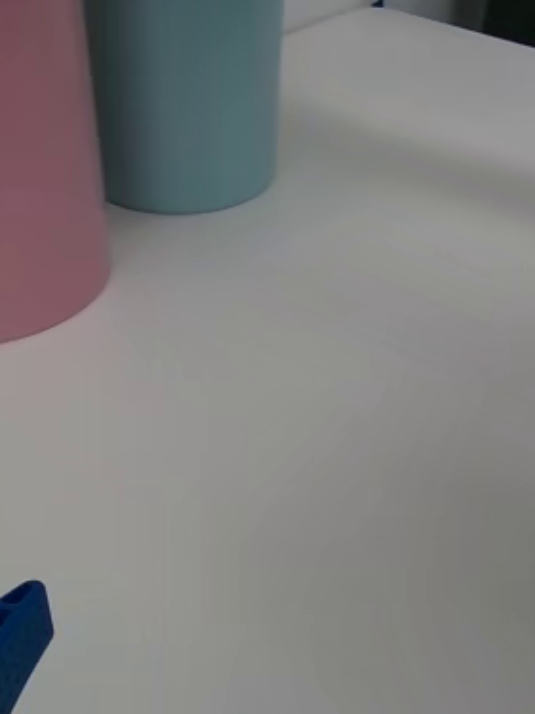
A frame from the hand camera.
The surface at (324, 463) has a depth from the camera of 35.5 centimeters.
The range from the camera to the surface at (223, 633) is 28.7 centimeters.
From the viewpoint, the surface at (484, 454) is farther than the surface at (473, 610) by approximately 6.6 centimeters.
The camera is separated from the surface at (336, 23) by 87.5 centimeters.
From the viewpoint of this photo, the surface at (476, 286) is 47.6 centimeters away.
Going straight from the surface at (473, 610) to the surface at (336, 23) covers 75.6 centimeters.
